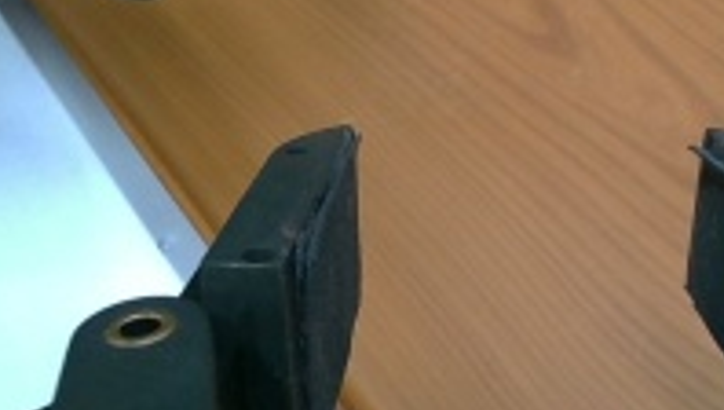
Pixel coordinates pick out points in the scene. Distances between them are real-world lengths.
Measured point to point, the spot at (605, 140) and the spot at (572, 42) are 4.1 cm apart.
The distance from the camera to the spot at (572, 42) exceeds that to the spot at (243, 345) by 16.2 cm.
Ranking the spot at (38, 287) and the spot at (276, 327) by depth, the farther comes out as the spot at (38, 287).
